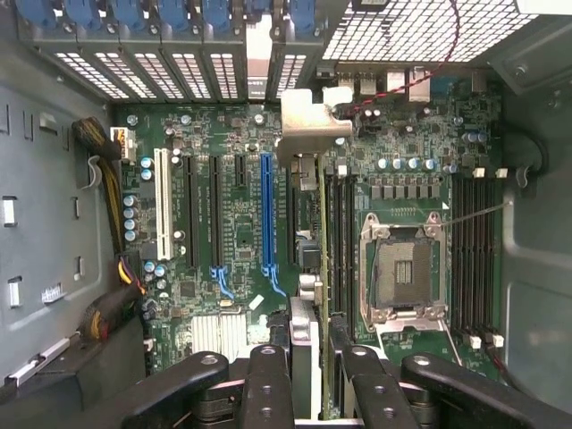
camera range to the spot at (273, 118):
288 millimeters
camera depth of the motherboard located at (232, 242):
289 millimeters
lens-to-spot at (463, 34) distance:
215 millimeters
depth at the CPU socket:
300 millimeters
